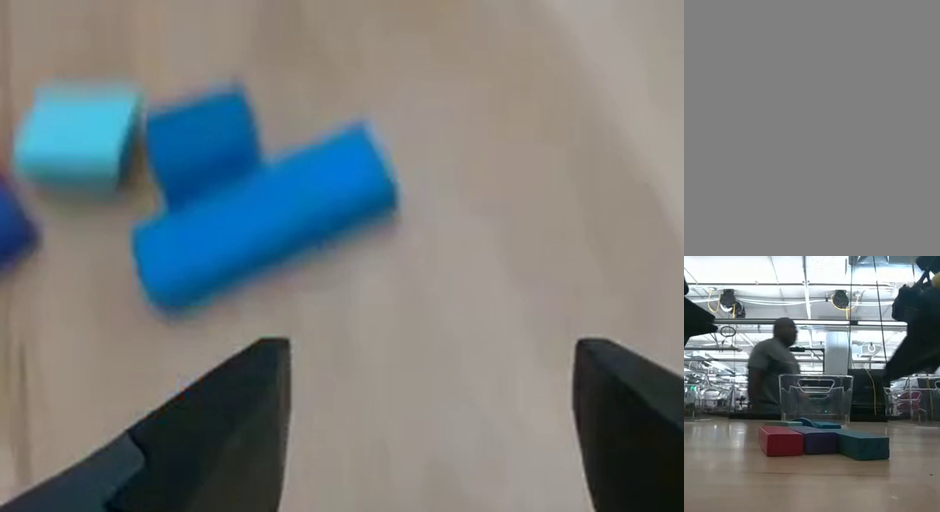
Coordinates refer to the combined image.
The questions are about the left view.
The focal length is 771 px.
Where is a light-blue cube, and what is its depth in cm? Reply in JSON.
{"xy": [78, 136], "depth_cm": 23.8}
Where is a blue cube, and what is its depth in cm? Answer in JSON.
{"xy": [202, 136], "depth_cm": 22.9}
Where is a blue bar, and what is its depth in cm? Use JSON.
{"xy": [261, 219], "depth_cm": 21.6}
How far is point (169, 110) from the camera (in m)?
0.23
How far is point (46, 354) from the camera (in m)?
0.22
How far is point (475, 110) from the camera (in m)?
0.24
